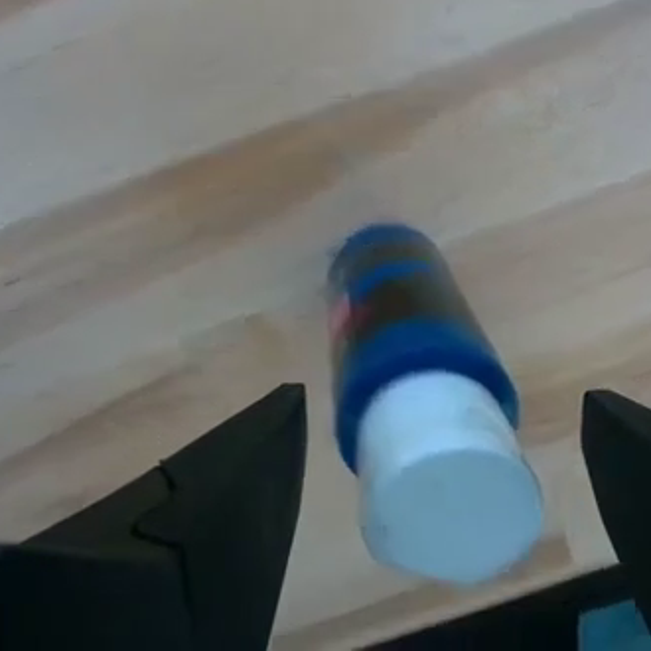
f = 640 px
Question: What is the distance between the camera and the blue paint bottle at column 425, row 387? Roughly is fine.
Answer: From the lens, the blue paint bottle at column 425, row 387 is about 10cm away.

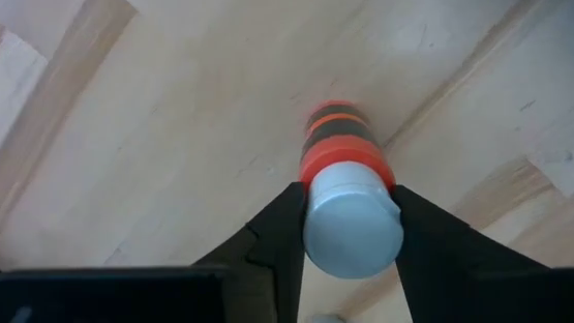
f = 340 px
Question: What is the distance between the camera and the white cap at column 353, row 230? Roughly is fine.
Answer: From the lens, the white cap at column 353, row 230 is about 9cm away.

